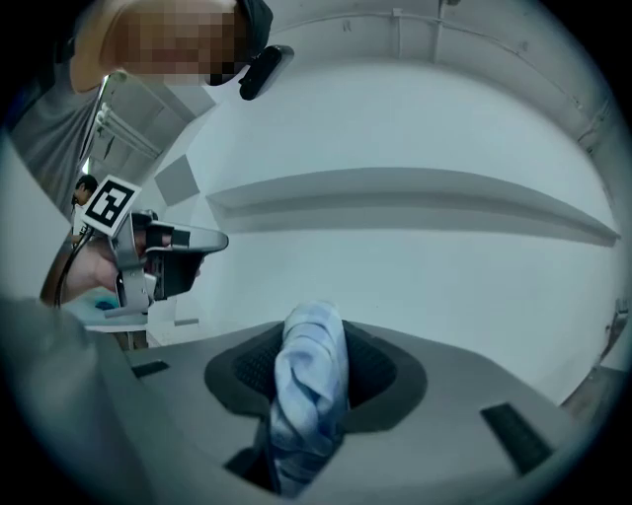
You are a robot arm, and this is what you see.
(1) I need to know: is point (414, 270) nearer the camera than point (373, 194) is? Write 1 for yes and 0 for no.
Solution: 1
(2) I need to know: is point (405, 218) nearer the camera than point (416, 297) is? Write 1 for yes and 0 for no.
Solution: 0
(3) I need to know: is point (416, 260) nearer the camera than point (206, 186) is? Write 1 for yes and 0 for no.
Solution: 1
(4) How far off is point (366, 250) from whoever took this picture, in inches?
Solution: approx. 20.6 inches
(5) What distance is there between point (373, 194) and point (206, 186), in inches?
Solution: approx. 30.3 inches
